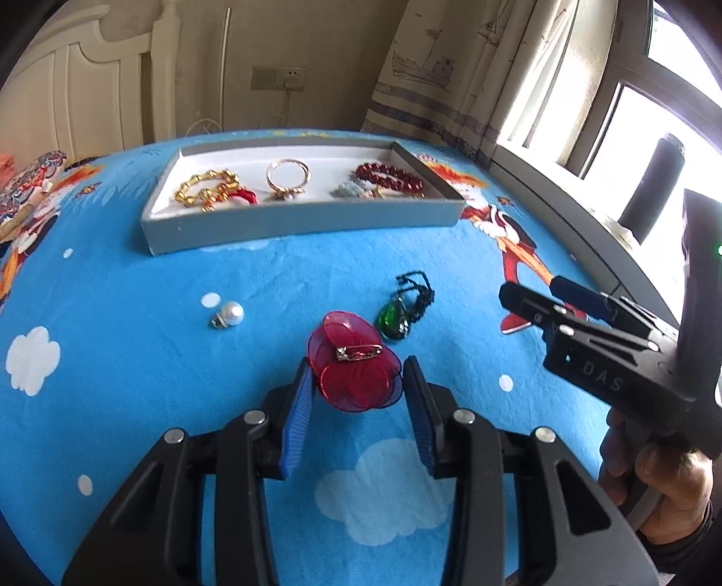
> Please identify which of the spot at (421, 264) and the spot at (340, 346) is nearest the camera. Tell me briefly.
Going with the spot at (340, 346).
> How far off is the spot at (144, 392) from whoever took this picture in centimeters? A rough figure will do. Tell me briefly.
Its depth is about 11 cm.
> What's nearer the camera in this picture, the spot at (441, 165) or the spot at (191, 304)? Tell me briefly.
The spot at (191, 304) is nearer.
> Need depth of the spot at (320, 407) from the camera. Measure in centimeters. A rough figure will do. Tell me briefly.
Depth: 13 cm.
